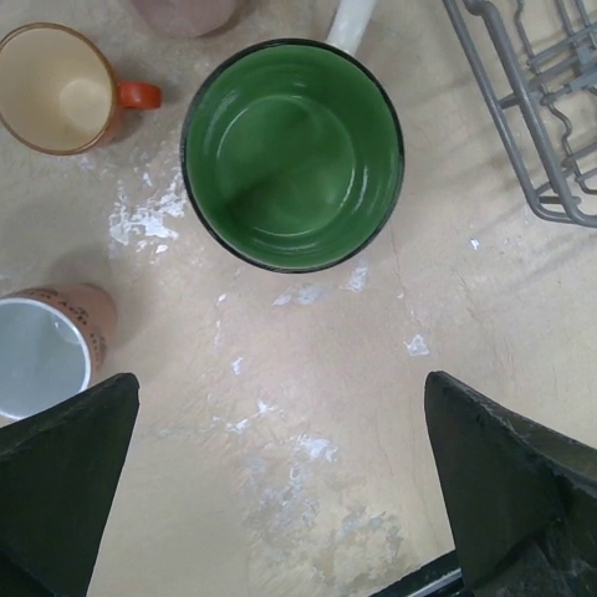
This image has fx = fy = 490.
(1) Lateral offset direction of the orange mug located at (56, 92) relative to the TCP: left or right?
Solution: left
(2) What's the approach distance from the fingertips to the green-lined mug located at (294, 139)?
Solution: around 8.1 inches
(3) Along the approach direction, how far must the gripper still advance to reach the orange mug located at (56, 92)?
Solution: around 8.5 inches
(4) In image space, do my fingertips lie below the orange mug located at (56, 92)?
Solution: yes
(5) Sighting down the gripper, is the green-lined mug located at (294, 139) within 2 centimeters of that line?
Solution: no
